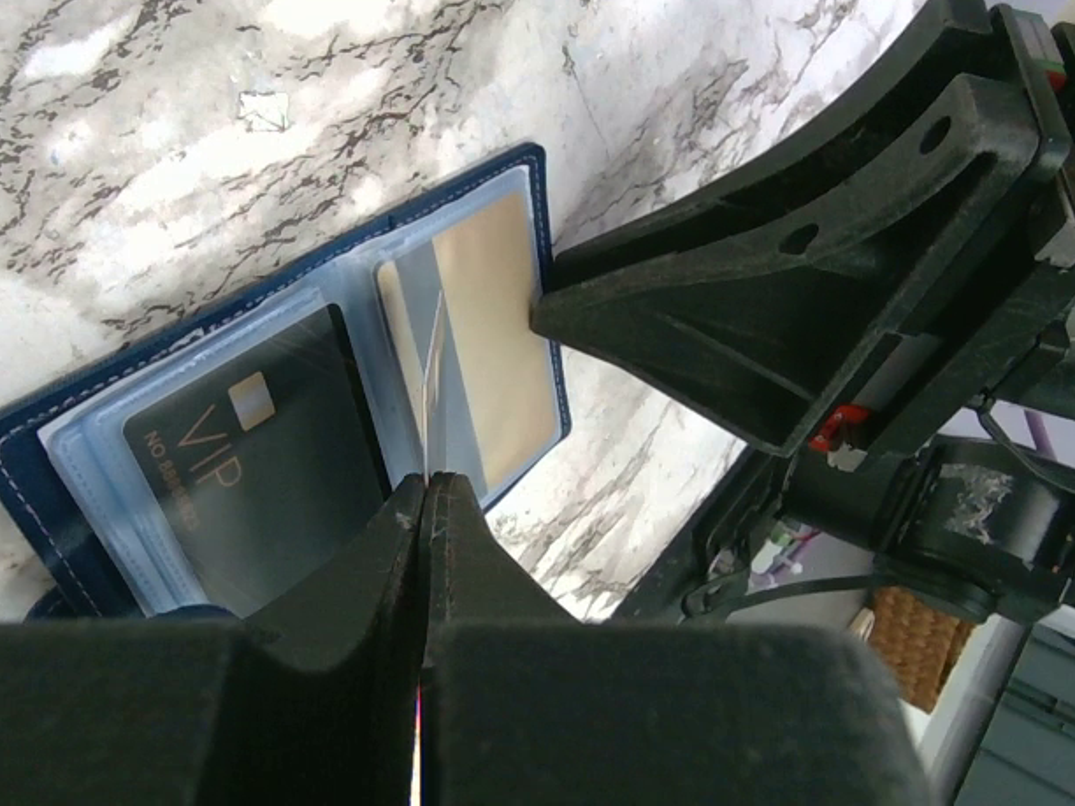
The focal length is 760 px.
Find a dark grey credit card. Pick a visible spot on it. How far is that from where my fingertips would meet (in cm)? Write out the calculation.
Where the fingertips would meet: at (430, 489), depth ≈ 14.9 cm
Dark grey credit card: at (255, 445), depth ≈ 17.1 cm
Ahead = object depth − fingertip depth = 17.1 − 14.9 = 2.2 cm
Right of the fingertips ≈ -4.0 cm
Down from the fingertips ≈ -0.7 cm
Straight-line distance = √(ahead² + right² + down²) = √(2.2² + (-4.0)² + (-0.7)²) = 4.6 cm
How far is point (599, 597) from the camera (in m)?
0.34
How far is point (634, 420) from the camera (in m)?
0.31
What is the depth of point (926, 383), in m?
0.17
